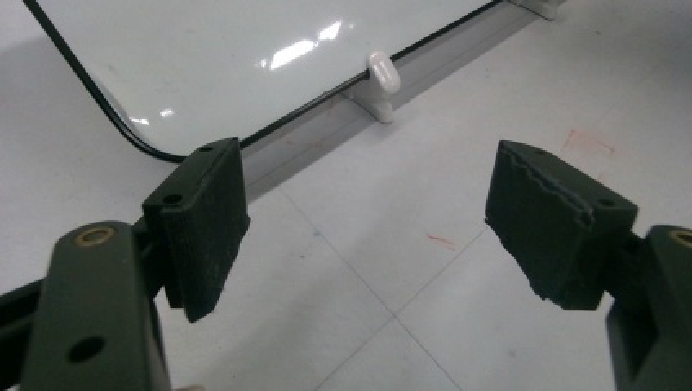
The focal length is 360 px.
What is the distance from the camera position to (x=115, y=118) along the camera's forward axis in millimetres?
131

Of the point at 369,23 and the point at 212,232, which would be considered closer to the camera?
the point at 212,232

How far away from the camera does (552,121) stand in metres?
0.207

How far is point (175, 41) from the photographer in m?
0.139

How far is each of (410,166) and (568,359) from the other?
0.107 m

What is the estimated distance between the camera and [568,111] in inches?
8.34

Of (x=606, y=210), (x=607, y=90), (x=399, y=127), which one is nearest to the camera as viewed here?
(x=606, y=210)

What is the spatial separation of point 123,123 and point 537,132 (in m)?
0.206

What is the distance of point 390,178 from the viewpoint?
0.182 metres

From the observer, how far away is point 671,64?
0.240m

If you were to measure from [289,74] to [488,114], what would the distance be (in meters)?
0.120

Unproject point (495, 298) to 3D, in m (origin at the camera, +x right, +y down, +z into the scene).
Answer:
(0.063, 0.044, 0.150)

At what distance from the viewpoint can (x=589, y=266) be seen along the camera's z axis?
0.074m

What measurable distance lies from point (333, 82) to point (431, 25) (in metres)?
0.071

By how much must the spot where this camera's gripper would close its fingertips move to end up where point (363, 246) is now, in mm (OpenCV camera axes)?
(3, 28, 53)

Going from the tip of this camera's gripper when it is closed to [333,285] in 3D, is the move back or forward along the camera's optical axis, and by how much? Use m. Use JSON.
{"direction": "forward", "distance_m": 0.043}

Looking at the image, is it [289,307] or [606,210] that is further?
[289,307]

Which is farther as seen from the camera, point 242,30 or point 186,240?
point 242,30

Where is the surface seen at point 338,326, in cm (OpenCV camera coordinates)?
(-0.3, 5.2, 14.2)

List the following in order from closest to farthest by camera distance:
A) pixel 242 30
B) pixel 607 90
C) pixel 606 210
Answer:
pixel 606 210 < pixel 242 30 < pixel 607 90

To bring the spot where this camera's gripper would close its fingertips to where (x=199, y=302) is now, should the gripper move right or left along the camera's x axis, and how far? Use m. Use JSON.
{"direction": "left", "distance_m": 0.038}

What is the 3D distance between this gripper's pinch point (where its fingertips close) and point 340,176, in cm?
7.4

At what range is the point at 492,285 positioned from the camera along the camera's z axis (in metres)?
0.153

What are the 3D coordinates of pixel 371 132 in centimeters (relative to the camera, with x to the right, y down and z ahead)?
(1.4, -3.5, 19.8)

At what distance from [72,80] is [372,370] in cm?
23.7

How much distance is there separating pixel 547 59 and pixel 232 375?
0.262 m

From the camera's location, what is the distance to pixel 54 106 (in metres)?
0.202
